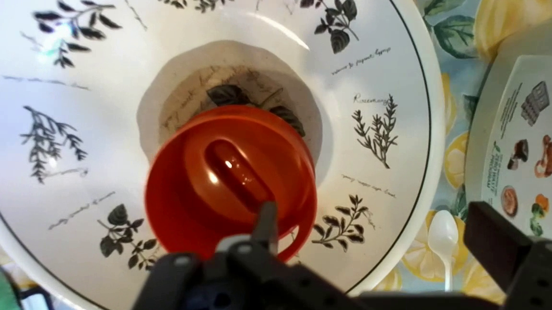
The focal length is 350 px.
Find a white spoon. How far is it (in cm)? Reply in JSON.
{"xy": [444, 235], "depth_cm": 34.5}
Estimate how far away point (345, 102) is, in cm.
29.0
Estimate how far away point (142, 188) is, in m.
0.307
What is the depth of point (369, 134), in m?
0.291
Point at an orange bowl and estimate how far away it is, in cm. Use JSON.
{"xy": [216, 177], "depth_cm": 29.6}
